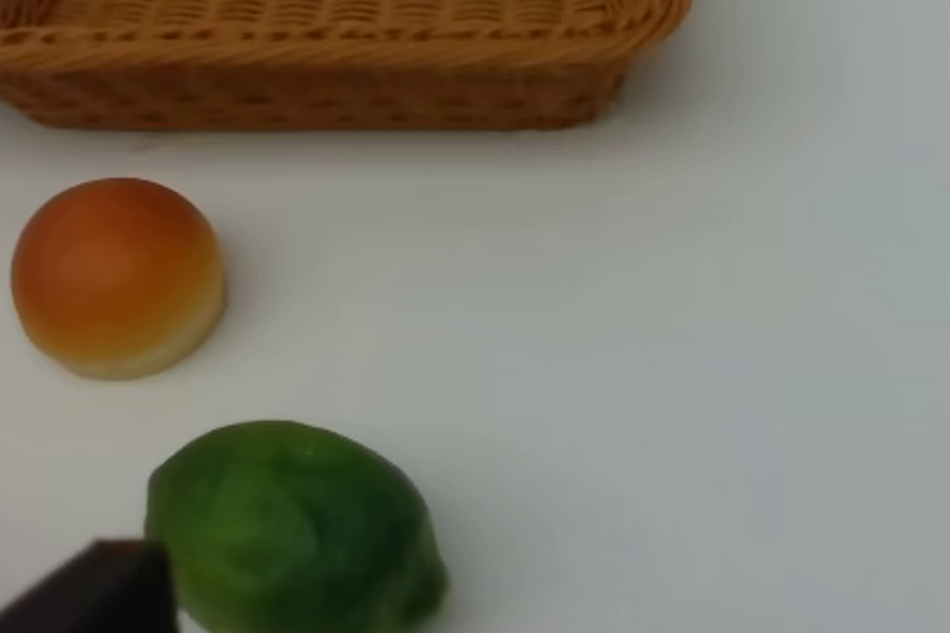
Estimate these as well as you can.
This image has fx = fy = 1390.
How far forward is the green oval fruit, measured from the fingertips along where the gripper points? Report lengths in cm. 20.0 cm along the approach axis.
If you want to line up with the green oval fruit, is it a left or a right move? Left, I think.
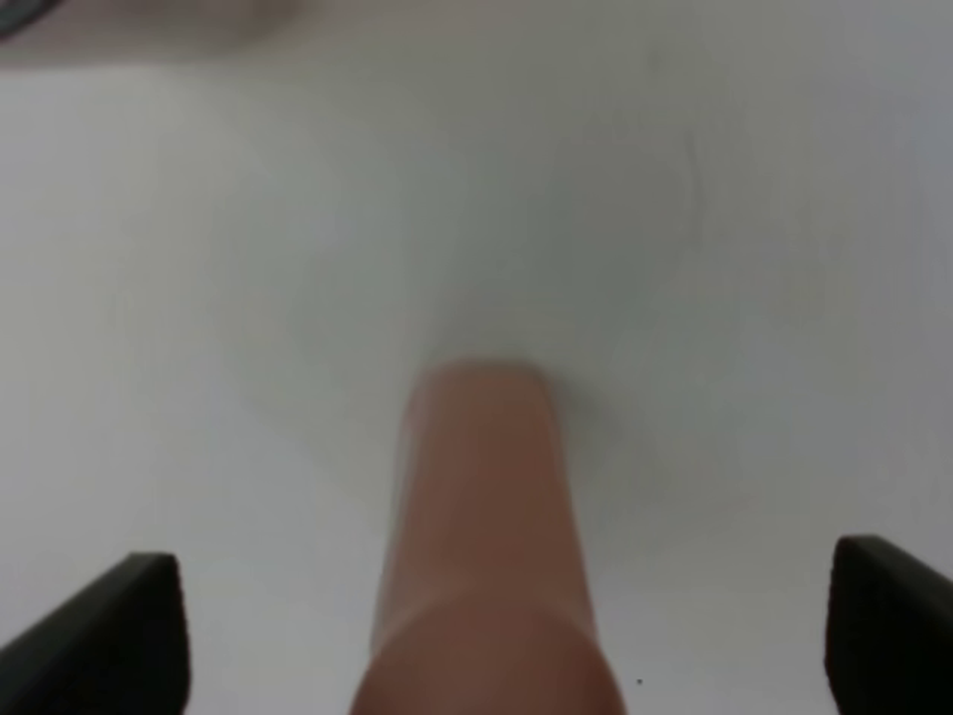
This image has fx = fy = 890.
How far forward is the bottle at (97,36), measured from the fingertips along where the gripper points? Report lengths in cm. 6.0 cm along the approach axis.
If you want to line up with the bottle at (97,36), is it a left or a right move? Left, I think.
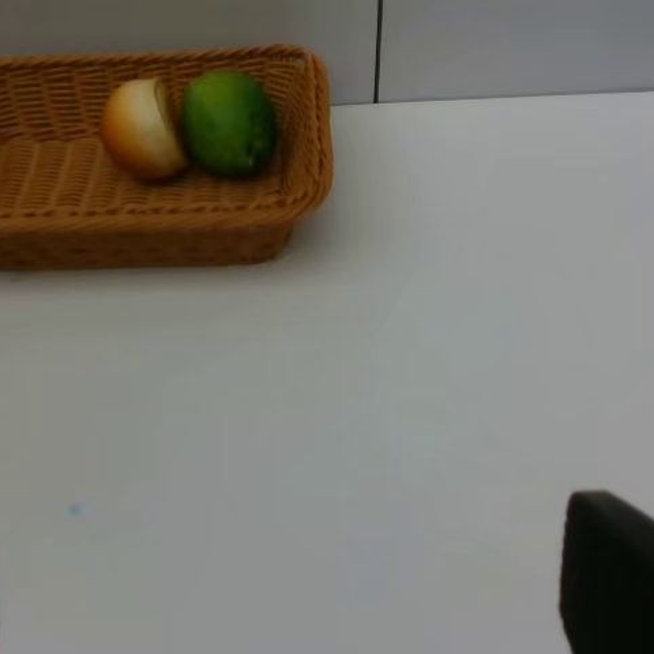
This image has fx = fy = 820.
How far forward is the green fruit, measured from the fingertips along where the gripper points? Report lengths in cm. 43.6 cm along the approach axis.
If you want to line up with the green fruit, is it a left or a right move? Left, I think.
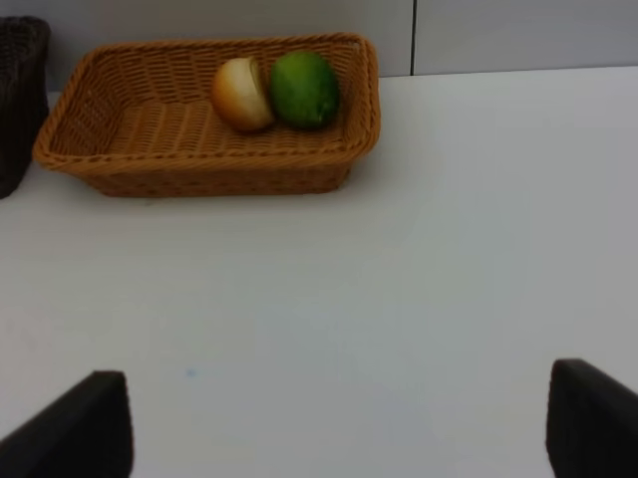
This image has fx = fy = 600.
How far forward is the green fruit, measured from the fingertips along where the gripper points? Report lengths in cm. 43.6 cm along the approach axis.
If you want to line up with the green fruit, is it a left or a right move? Left, I think.
